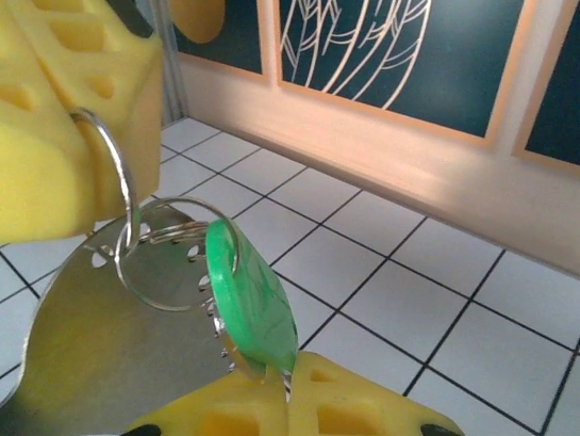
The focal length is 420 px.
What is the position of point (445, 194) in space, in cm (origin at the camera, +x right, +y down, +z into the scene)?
(20.3, -3.0, 55.3)

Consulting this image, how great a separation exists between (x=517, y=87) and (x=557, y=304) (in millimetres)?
226

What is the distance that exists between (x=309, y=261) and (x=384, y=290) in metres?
0.094

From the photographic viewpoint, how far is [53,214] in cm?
6.0

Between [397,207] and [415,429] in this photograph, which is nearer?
[415,429]

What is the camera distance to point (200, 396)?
0.072 m

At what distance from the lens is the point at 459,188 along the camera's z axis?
0.537 m

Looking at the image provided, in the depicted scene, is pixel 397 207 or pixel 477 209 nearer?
pixel 477 209

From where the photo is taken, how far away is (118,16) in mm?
85

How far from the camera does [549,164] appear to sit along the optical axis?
45.3 centimetres

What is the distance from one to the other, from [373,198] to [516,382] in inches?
11.44

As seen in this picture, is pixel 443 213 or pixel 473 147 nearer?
pixel 473 147

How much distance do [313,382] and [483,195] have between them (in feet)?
1.654

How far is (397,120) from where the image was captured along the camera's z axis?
0.547m

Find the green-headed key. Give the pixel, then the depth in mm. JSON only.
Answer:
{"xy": [250, 302], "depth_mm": 80}

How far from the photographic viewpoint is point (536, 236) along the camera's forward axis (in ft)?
1.639

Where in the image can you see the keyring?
(125, 184)

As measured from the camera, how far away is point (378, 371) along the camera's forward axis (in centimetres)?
38.4

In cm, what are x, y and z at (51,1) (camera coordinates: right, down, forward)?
(-4.6, -4.2, 8.1)
